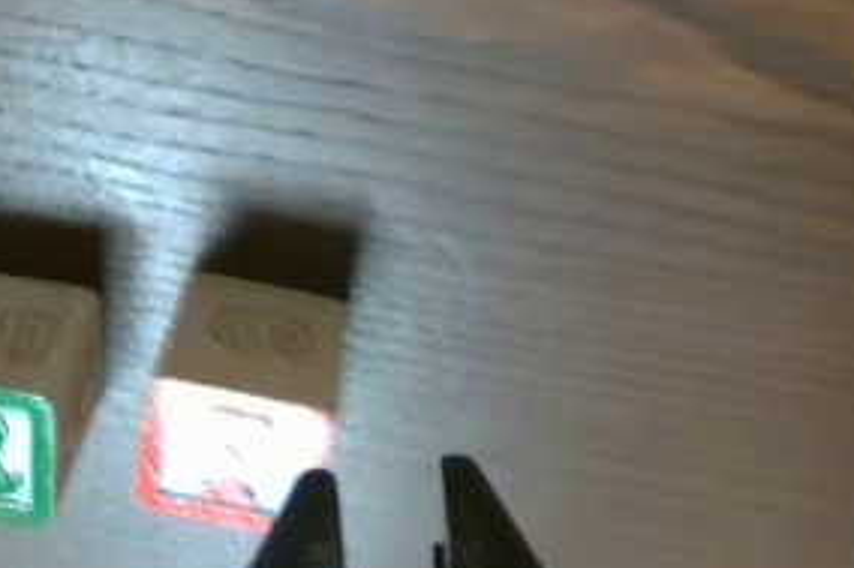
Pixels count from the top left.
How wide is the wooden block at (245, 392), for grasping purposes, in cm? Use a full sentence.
From the image, the width of the wooden block at (245, 392) is estimated at 2.9 centimetres.
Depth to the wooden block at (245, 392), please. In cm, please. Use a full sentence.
Seen from the camera, the wooden block at (245, 392) lies at a depth of 15.3 centimetres.
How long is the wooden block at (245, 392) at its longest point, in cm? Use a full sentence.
Along its longest axis, the wooden block at (245, 392) measures 4.1 centimetres.
